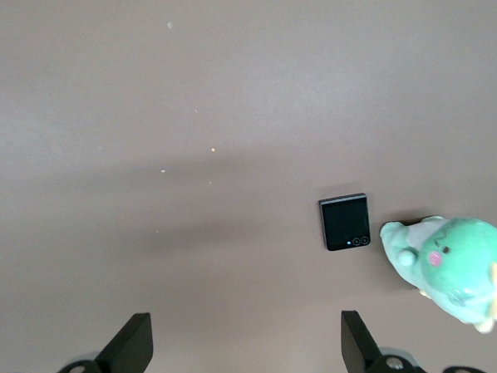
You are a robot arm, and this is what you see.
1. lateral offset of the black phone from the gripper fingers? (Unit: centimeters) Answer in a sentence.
It comes to 13.1 cm right.
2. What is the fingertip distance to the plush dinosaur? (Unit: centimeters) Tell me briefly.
approx 29.2 cm
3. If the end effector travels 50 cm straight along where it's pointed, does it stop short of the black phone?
No.
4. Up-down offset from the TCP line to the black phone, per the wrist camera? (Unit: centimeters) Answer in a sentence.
The black phone is 0.1 cm up.
